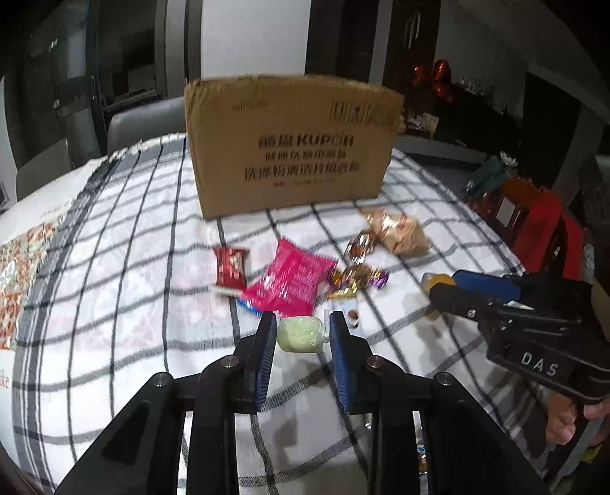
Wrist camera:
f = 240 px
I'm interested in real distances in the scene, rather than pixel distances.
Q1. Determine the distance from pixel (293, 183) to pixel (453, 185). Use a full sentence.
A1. Taking depth into account, pixel (293, 183) and pixel (453, 185) are 2.546 m apart.

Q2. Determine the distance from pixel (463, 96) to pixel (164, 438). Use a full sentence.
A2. Taking depth into account, pixel (463, 96) and pixel (164, 438) are 3.374 m apart.

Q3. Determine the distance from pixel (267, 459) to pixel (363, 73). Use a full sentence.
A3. Taking depth into account, pixel (267, 459) and pixel (363, 73) are 3.096 m apart.

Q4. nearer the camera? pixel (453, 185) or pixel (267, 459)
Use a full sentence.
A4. Measured from the camera, the closer of pixel (453, 185) and pixel (267, 459) is pixel (267, 459).

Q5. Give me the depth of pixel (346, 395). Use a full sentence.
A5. Measured from the camera, pixel (346, 395) is 0.068 m away.

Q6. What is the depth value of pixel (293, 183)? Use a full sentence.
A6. The distance between the lens and pixel (293, 183) is 0.251 m.

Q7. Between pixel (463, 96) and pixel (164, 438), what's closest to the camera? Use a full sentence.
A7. Depth-wise, of pixel (463, 96) and pixel (164, 438), the nearer is pixel (164, 438).

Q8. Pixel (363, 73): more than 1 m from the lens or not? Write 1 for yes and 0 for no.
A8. 1

